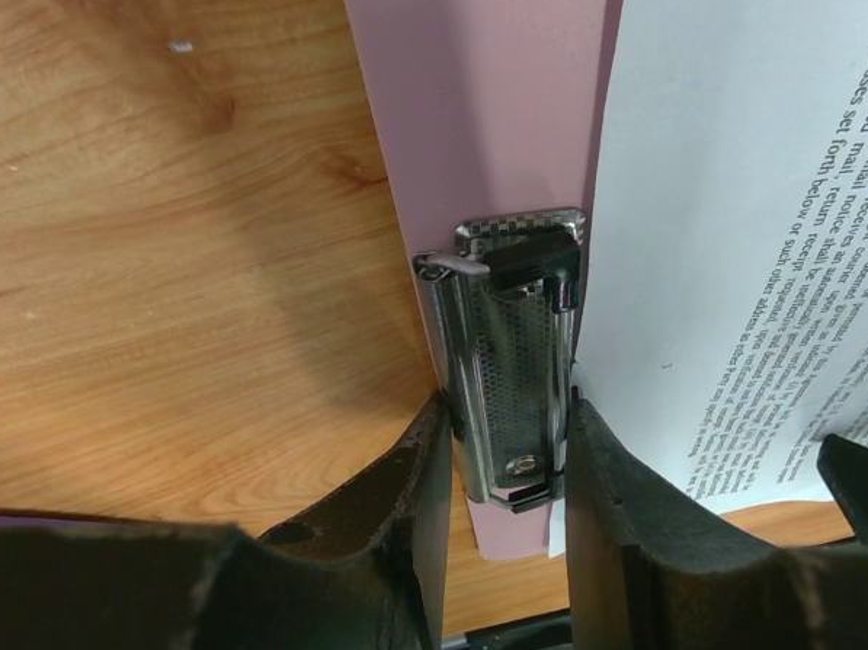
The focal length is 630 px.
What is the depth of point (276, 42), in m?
0.080
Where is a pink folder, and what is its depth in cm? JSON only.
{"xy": [486, 51], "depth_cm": 8.4}
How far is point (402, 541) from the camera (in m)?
0.071
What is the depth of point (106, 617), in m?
0.031
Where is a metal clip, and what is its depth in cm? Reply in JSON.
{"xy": [499, 290], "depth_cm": 11.0}
